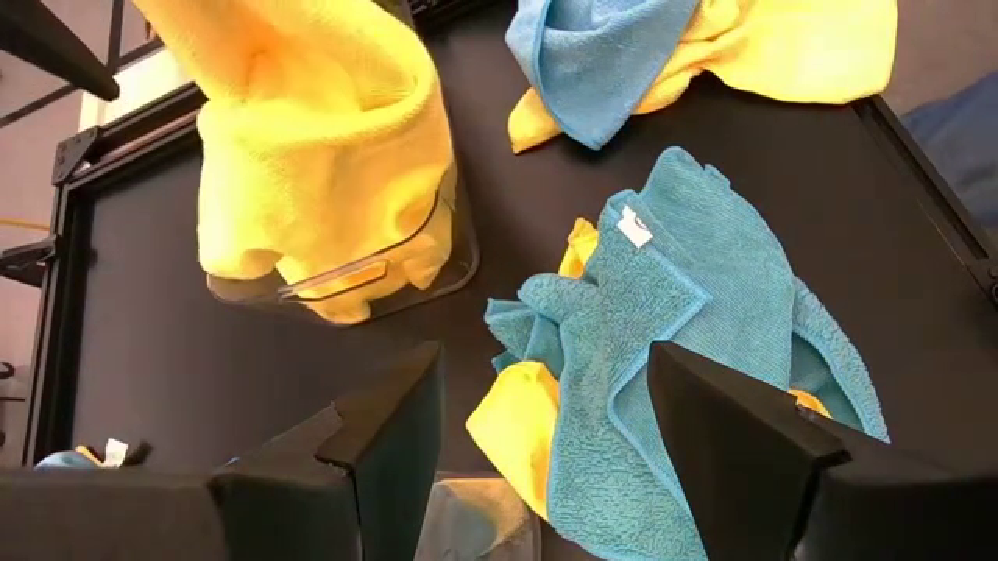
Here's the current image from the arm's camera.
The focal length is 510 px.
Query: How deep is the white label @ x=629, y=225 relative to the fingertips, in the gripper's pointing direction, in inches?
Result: ~7.2 in
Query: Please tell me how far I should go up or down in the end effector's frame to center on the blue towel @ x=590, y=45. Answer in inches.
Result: Up by 3.7 in
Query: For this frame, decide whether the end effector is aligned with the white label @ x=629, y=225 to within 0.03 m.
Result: No
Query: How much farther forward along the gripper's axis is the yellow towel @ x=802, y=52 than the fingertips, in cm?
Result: ~29.2 cm
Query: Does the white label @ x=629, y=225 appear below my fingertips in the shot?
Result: No
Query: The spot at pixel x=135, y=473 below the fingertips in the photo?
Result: Yes
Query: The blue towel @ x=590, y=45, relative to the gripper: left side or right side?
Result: Right
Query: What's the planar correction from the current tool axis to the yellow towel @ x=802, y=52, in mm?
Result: Right by 200 mm, up by 90 mm
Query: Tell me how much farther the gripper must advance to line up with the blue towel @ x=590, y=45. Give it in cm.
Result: ~29.1 cm
